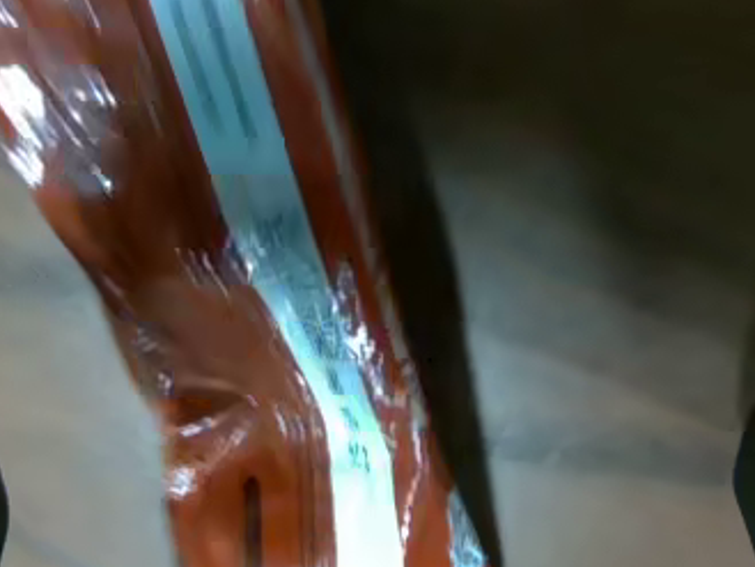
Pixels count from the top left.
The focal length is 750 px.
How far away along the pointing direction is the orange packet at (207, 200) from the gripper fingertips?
Estimated 1.3 cm.

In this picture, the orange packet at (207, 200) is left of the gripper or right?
Left, no doubt.

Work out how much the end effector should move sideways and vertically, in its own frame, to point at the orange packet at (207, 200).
Shift 1.8 cm to the left and 3.4 cm up.

